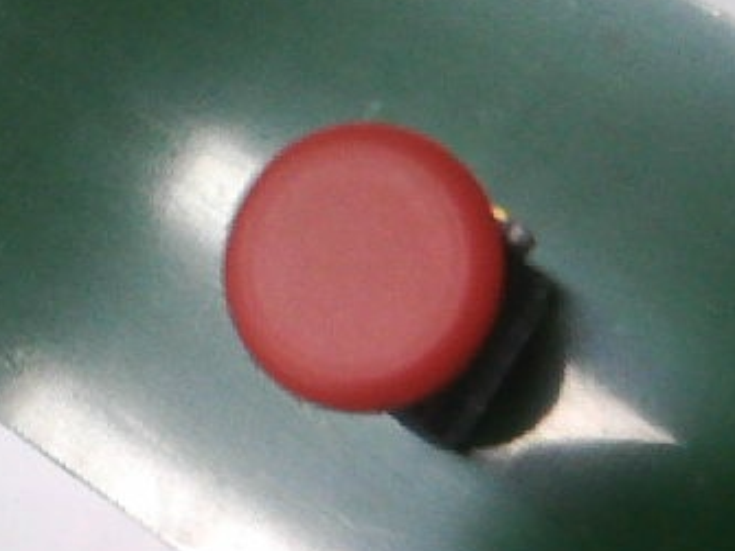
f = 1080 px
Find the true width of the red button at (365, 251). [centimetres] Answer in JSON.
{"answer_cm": 3.8}

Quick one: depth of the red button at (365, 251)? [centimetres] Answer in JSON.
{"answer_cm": 14.2}

